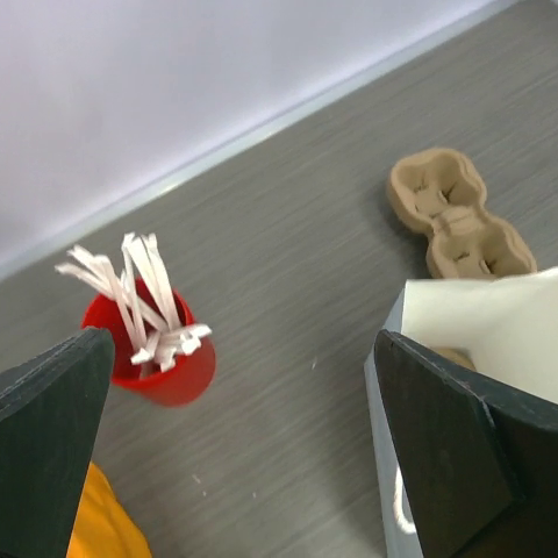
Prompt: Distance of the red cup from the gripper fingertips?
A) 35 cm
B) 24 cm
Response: A)

